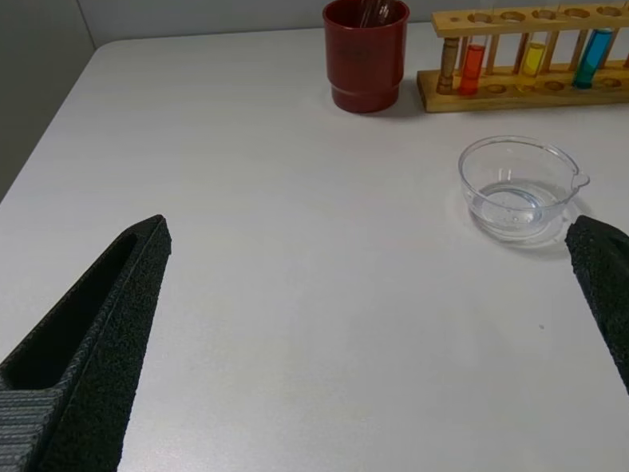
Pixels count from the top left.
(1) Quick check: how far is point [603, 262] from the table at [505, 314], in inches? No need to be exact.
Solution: 10 in
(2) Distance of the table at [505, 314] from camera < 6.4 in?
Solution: no
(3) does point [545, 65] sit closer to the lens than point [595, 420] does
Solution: no
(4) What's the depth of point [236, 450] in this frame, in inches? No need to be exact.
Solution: 11 in
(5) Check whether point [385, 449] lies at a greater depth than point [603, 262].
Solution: yes
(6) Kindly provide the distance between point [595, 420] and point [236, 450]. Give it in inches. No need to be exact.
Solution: 8 in
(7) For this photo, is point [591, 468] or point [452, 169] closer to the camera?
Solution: point [591, 468]
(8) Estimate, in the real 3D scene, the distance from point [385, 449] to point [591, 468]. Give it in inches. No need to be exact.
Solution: 4 in
